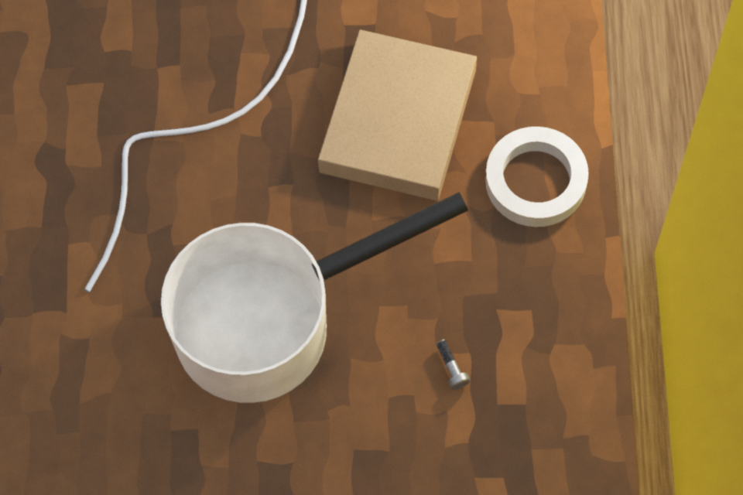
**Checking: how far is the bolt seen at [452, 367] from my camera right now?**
About 1.93 metres.

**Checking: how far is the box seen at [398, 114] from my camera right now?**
About 2.04 metres.

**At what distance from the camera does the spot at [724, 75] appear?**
About 2.36 metres.

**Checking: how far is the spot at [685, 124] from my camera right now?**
About 3.12 metres.

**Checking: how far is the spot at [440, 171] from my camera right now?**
About 2.01 metres.

